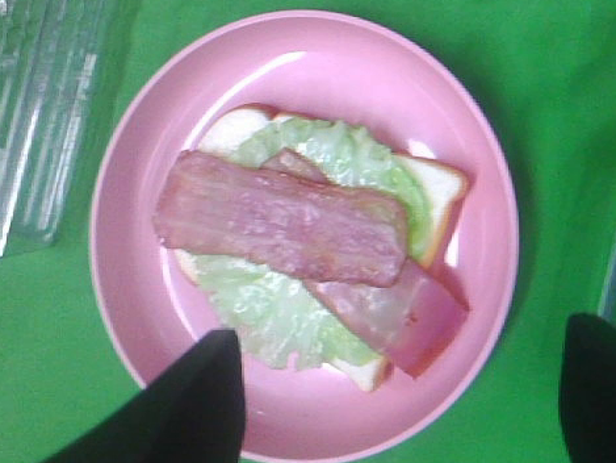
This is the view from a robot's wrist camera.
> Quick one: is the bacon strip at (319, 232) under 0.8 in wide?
No
